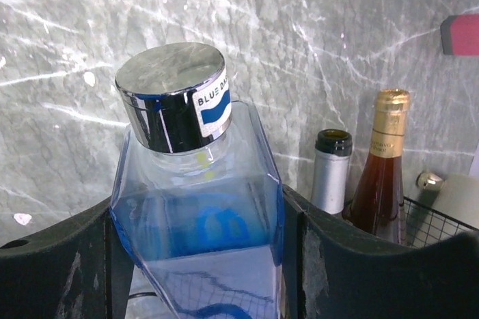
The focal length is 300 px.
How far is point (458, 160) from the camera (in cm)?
47.6
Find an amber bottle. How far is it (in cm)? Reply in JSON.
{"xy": [374, 212], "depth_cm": 31.3}
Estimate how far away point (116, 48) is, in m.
0.20
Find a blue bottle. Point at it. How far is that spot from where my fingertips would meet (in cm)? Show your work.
Where the fingertips would meet: pixel (210, 191), depth ≈ 14.9 cm
Blue bottle: pixel (197, 211), depth ≈ 10.0 cm
Forward = object depth - fingertip depth = 10.0 - 14.9 = -4.9 cm
Right of the fingertips ≈ -0.2 cm
Down from the fingertips ≈ 0.1 cm
Total distance = sqrt(forward^2 + right^2 + down^2) = sqrt((-4.9)^2 + (-0.2)^2 + 0.1^2) = 4.9 cm
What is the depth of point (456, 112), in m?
0.42
